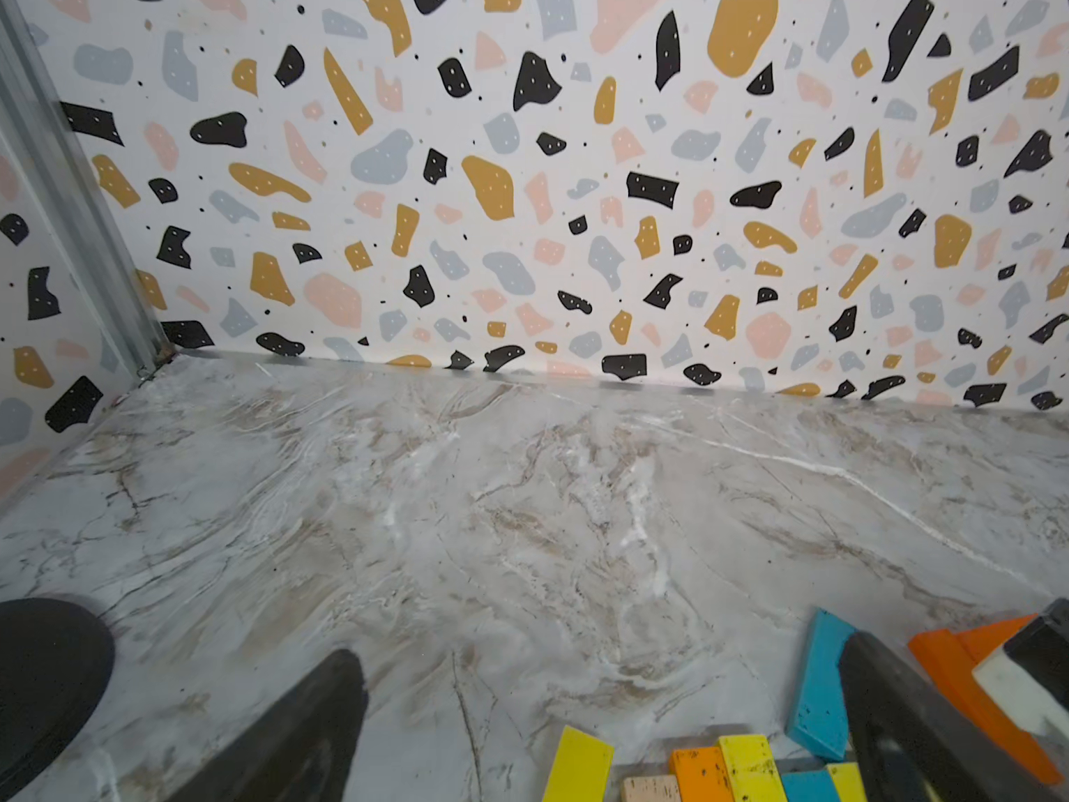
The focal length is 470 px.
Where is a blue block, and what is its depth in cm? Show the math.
Position in the image: (817, 724)
Edges: (813, 754), (845, 622)
Apparent size = sqrt((845 - 813)**2 + (754 - 622)**2) = 136 px
Physical size ~ 8.8 cm
Depth = focal length * physical size / apparent size = 470 * 8.8 / 136 = 30.4 cm
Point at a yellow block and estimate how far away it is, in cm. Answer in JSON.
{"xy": [743, 747], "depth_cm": 26.8}
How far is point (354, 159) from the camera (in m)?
0.434
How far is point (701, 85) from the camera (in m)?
0.423
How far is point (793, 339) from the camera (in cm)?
57.6
